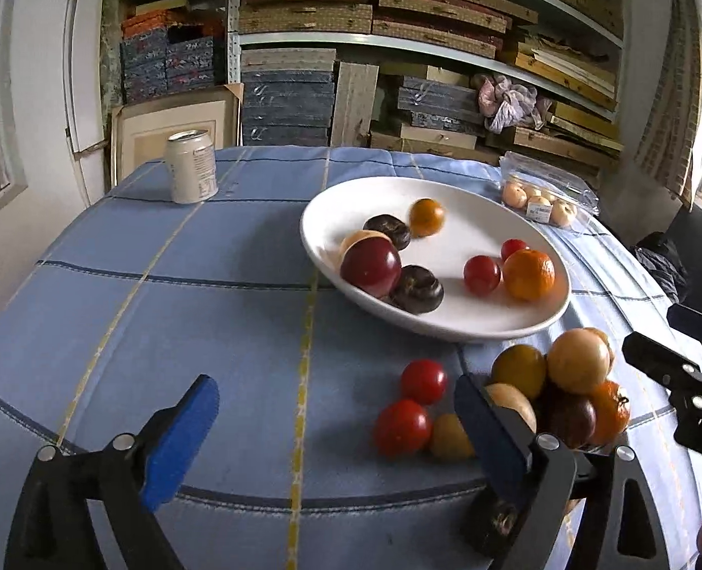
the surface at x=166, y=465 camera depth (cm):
6.4
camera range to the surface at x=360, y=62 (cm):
109.9
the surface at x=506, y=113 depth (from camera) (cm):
102.6
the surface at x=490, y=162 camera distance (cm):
126.5
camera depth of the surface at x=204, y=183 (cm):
34.4
